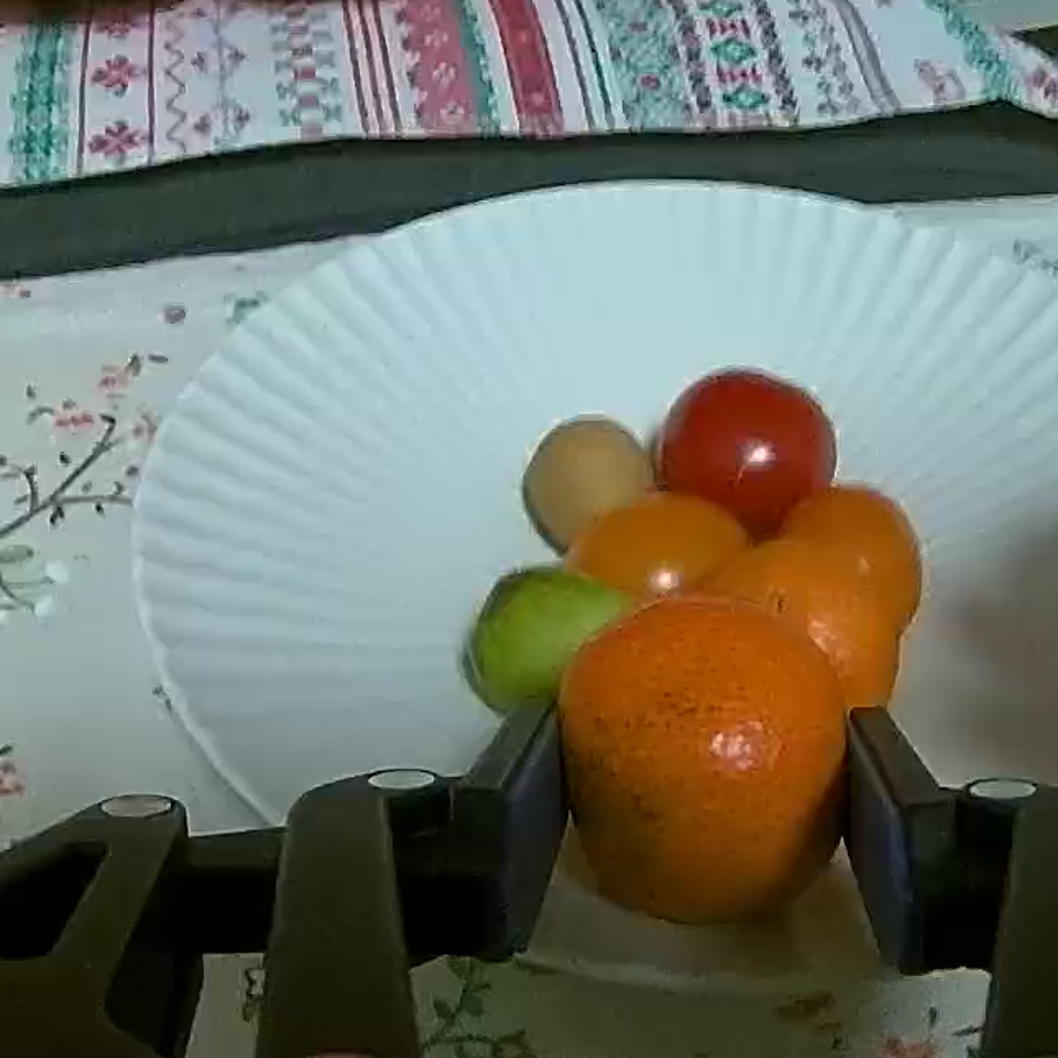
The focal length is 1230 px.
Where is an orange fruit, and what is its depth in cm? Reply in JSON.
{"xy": [703, 722], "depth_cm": 13.7}
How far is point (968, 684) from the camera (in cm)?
22.4
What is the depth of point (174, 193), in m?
0.32
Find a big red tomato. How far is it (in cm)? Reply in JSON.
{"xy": [749, 441], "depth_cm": 24.1}
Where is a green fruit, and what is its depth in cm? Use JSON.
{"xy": [539, 618], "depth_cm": 19.5}
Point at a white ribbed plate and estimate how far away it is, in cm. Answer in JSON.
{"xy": [329, 521], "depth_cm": 22.7}
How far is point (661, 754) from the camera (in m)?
0.14
